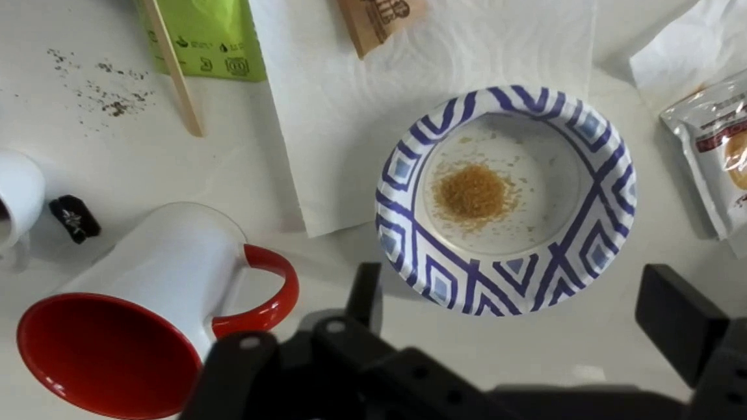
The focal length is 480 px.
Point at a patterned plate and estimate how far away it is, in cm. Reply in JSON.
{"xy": [501, 268], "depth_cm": 32.6}
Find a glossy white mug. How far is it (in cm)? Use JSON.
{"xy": [21, 176], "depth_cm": 27.9}
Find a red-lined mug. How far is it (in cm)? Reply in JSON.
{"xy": [117, 337], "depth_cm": 27.5}
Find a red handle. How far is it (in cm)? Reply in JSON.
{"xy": [264, 316], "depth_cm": 25.8}
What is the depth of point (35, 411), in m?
0.425
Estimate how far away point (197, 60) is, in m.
0.257
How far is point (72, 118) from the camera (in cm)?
28.5
